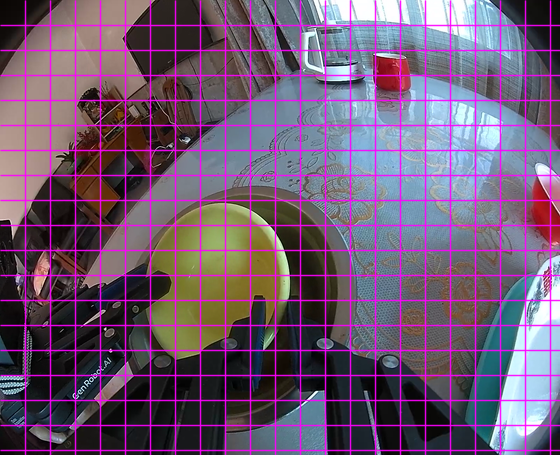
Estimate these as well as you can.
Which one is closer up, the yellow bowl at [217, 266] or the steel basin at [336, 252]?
steel basin
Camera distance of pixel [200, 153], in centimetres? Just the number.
36.5
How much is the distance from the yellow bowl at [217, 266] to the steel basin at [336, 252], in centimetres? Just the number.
9.5
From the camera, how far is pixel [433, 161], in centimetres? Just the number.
20.3
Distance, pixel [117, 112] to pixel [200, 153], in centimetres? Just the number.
280.4
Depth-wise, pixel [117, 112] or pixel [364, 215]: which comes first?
pixel [364, 215]
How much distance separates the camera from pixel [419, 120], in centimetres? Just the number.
25.7
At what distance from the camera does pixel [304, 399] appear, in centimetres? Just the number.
8.1
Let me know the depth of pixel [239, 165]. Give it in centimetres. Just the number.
29.6
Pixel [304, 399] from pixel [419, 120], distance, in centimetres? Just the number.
40.2
